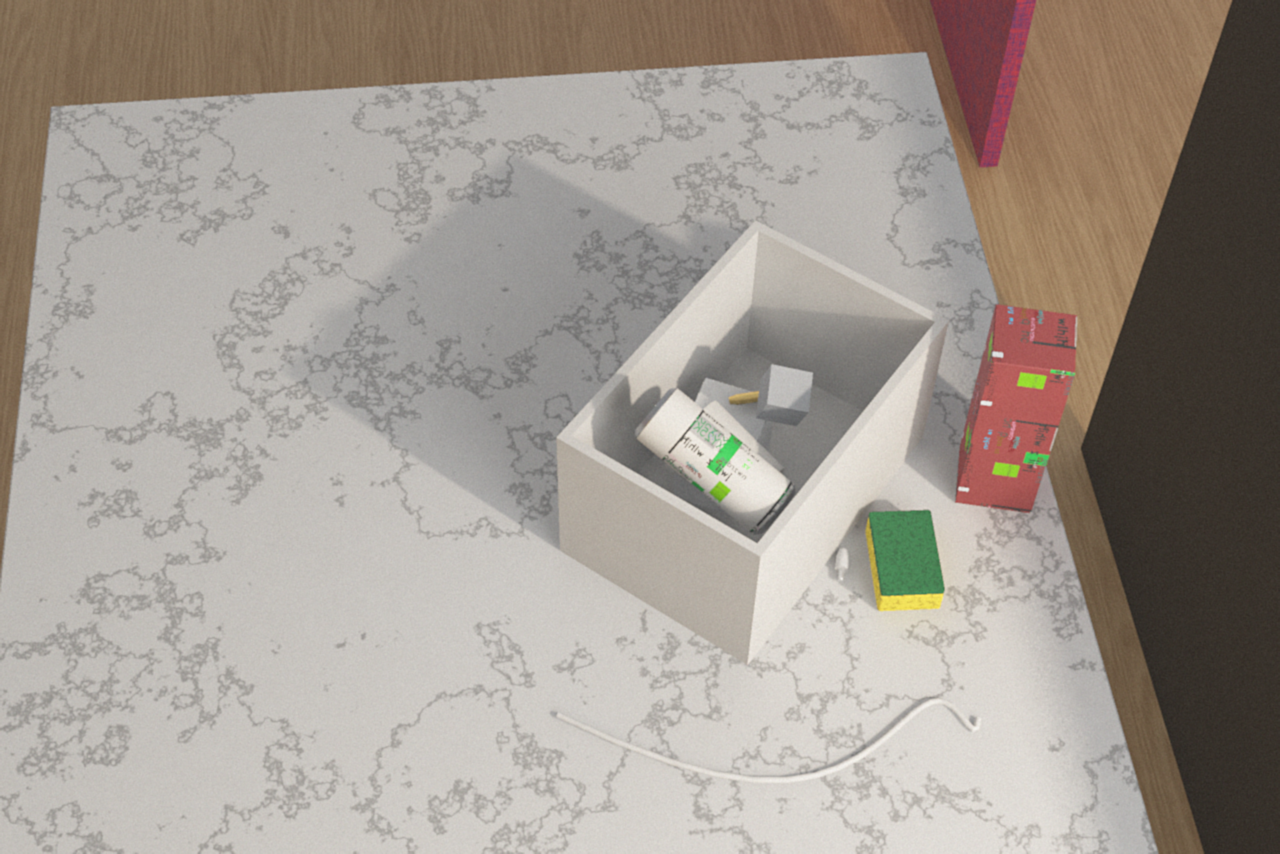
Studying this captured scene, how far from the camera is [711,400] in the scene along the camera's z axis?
1.709m

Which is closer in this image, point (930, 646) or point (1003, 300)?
point (930, 646)

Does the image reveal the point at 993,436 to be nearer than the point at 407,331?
Yes

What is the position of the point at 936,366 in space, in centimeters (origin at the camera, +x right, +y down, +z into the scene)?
(26.3, -5.4, 170.3)

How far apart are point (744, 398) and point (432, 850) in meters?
0.475

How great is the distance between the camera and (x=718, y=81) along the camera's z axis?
2081 millimetres

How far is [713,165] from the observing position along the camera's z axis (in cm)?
200.4

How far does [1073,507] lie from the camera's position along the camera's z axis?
8.936ft

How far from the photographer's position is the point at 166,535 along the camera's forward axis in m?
1.716

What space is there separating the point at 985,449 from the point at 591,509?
1.154ft

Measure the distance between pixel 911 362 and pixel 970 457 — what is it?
0.120m

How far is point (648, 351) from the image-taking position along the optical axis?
163.4cm

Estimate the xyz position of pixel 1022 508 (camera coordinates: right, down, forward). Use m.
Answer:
(0.347, 0.074, 1.741)

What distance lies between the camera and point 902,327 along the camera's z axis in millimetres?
1690

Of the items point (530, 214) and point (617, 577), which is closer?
point (617, 577)

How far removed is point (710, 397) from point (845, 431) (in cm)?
15.7

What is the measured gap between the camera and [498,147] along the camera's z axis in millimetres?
2015
